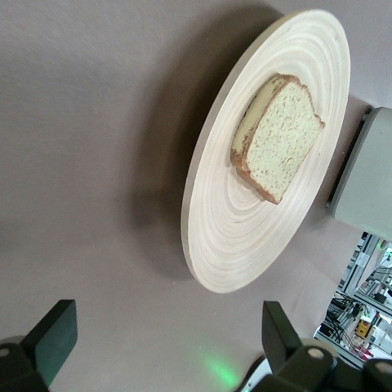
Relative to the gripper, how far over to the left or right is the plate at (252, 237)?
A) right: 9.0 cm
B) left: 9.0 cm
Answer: A
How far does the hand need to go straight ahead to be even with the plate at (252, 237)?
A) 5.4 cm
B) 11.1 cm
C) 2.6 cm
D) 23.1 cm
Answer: D
